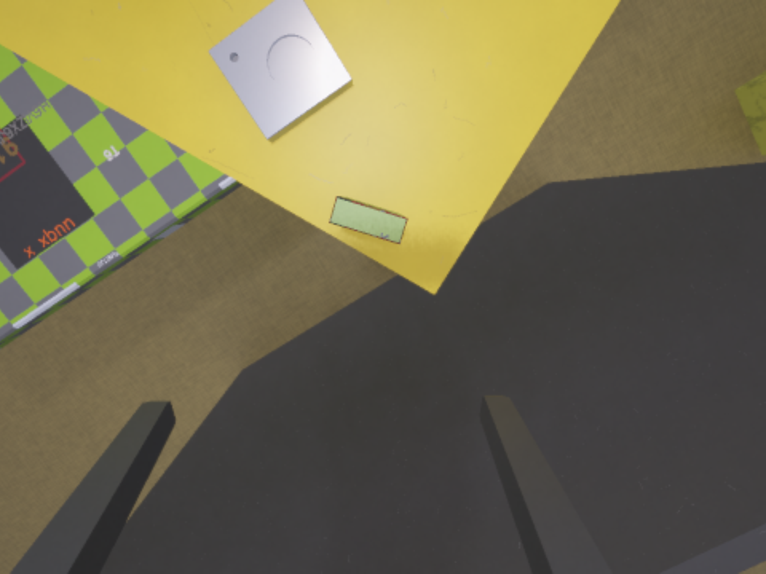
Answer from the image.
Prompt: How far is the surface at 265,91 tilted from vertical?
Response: 90°

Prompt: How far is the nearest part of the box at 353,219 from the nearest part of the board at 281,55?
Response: 53 mm

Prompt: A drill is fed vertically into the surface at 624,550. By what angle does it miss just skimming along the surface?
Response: 0°

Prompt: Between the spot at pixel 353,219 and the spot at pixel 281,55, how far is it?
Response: 122 mm

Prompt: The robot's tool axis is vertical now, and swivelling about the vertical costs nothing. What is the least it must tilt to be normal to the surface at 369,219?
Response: 0°

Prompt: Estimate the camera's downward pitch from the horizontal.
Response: 78°

